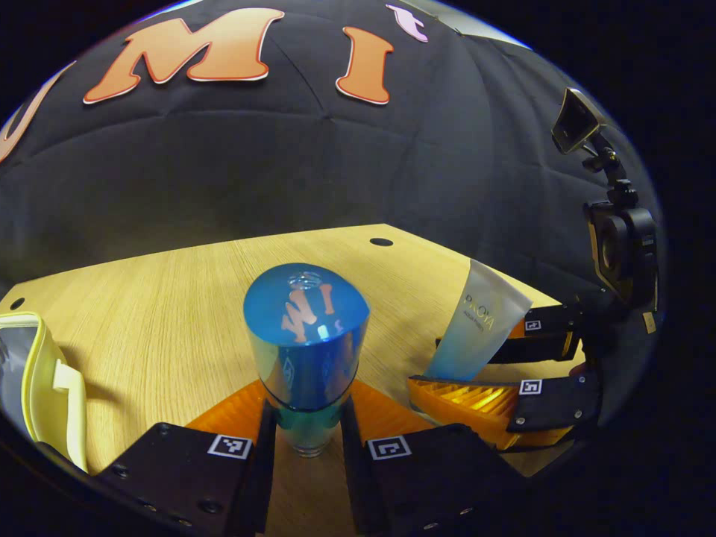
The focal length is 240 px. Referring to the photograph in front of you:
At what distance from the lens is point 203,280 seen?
1.019 ft

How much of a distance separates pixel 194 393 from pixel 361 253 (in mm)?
396

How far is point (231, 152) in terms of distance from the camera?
0.37 meters

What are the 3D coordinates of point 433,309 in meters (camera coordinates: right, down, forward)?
(0.110, 0.064, 0.324)

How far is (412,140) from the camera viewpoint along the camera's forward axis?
1.998 feet

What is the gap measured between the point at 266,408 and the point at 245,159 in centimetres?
48.0

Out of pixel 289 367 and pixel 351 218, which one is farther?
pixel 351 218

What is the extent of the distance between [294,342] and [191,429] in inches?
2.56

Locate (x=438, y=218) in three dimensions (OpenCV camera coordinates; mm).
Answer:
(286, -194, 790)

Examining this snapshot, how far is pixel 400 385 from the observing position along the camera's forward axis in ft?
0.64

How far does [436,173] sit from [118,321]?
0.89 metres

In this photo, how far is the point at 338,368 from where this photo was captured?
7.3 centimetres

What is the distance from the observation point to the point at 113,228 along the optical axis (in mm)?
280

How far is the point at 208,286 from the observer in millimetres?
301

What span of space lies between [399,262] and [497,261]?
0.53m

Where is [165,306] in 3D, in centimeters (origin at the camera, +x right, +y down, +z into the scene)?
(-25.2, 5.8, 23.8)

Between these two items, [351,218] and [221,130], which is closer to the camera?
[221,130]

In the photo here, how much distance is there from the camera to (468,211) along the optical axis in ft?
2.40

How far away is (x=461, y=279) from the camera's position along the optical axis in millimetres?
428

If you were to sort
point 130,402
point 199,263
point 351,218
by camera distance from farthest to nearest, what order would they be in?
point 351,218, point 199,263, point 130,402

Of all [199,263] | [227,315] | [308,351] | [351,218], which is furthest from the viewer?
[351,218]

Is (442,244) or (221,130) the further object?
(442,244)

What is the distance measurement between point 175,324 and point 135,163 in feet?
1.18
